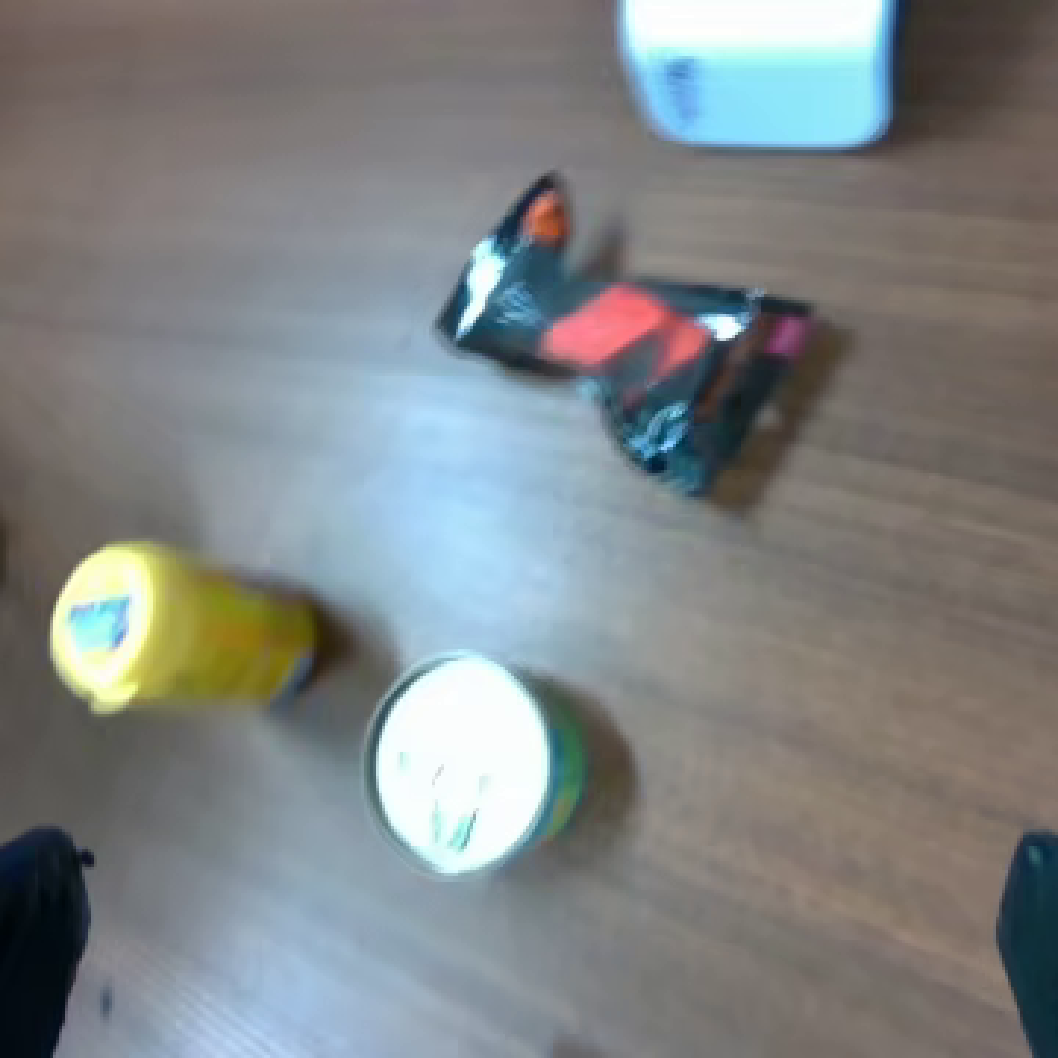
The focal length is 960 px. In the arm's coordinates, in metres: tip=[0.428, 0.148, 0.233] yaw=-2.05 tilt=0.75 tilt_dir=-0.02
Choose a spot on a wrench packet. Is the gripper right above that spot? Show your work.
Wrench packet: pixel (680, 351)
Spot straight below the gripper: (824, 788)
Error right in the image ≈ -0.042 m
Error up in the image ≈ 0.154 m
Image right, in the arm's axes = (cos(yaw), sin(yaw)) = (cos(-2.05), sin(-2.05)) = (-0.461, -0.887)
Image up, in the arm's axes = (-sin(yaw), cos(yaw)) = (0.887, -0.461)
Move = error right · image right + error up · image up = -0.042 · (-0.461, -0.887) + 0.154 · (0.887, -0.461) = (0.156, -0.034) m
New position = tip + move = (0.428, 0.148) + (0.156, -0.034) = (0.584, 0.114) m
Length of the move = √(0.156² + (-0.034)²) = 0.160 m
Lined up (within 0.02 m)? 0.160 ≥ 0.02, so no
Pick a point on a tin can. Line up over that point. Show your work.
Tin can: pixel (471, 747)
Spot straight below the gripper: (824, 788)
Error right in the image ≈ -0.116 m
Error up in the image ≈ 0.012 m
Image right, in the arm's axes = (cos(yaw), sin(yaw)) = (cos(-2.05), sin(-2.05)) = (-0.461, -0.887)
Image up, in the arm's axes = (-sin(yaw), cos(yaw)) = (0.887, -0.461)
Move = error right · image right + error up · image up = -0.116 · (-0.461, -0.887) + 0.012 · (0.887, -0.461) = (0.064, 0.097) m
New position = tip + move = (0.428, 0.148) + (0.064, 0.097) = (0.492, 0.245) m
Length of the move = √(0.064² + 0.097²) = 0.116 m
Lined up already (within 0.02 m)? 0.116 ≥ 0.02, so no
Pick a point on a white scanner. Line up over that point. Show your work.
White scanner: pixel (759, 72)
Spot straight below the gripper: (824, 788)
Error right in the image ≈ -0.003 m
Error up in the image ≈ 0.237 m
Image right, in the arm's axes = (cos(yaw), sin(yaw)) = (cos(-2.05), sin(-2.05)) = (-0.461, -0.887)
Image up, in the arm's axes = (-sin(yaw), cos(yaw)) = (0.887, -0.461)
Move = error right · image right + error up · image up = -0.003 · (-0.461, -0.887) + 0.237 · (0.887, -0.461) = (0.212, -0.107) m
New position = tip + move = (0.428, 0.148) + (0.212, -0.107) = (0.640, 0.041) m
Length of the move = √(0.212² + (-0.107)²) = 0.237 m
Lined up already (within 0.02 m)? 0.237 ≥ 0.02, so no
